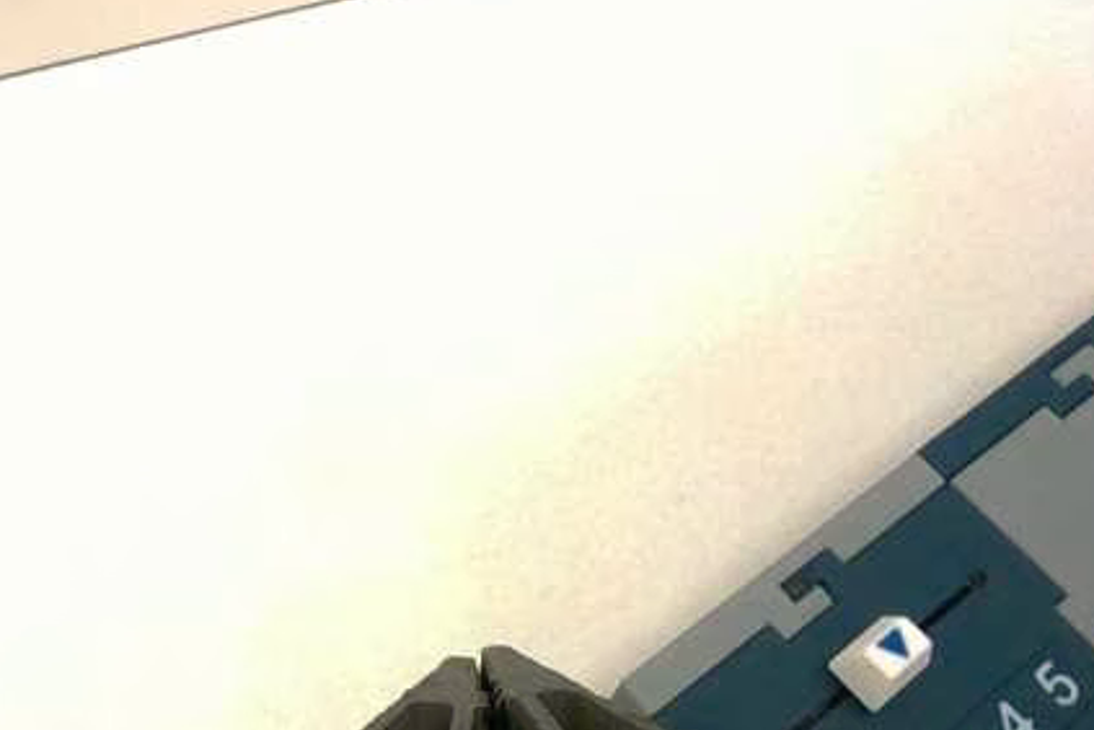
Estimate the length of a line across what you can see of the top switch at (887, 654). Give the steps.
Real size ≈ 2.0 cm
Edge pixels: (848, 690), (919, 626)
Apparent size = √((919 − 848)² + (690 − 626)²) = 96 px
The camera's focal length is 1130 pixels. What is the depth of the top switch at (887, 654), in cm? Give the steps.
Depth = focal length × real size ÷ apparent size = 1130 × 2.0 ÷ 96 = 23.5 cm
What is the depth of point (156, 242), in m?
0.414
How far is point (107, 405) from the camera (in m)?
0.383
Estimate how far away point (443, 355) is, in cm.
39.3
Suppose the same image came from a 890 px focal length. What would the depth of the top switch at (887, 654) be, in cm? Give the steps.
Depth = focal length × real size ÷ apparent size = 890 × 2.0 ÷ 96 = 18.5 cm
